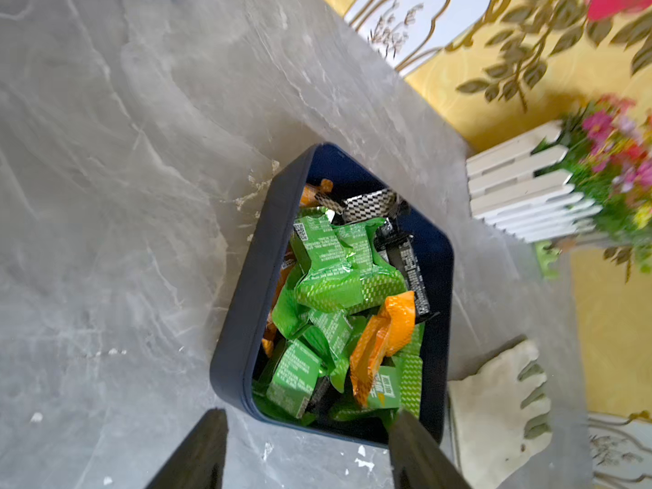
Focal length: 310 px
What's the distance from the claw tips to the white glove near column 498, row 416? Answer: About 411 mm.
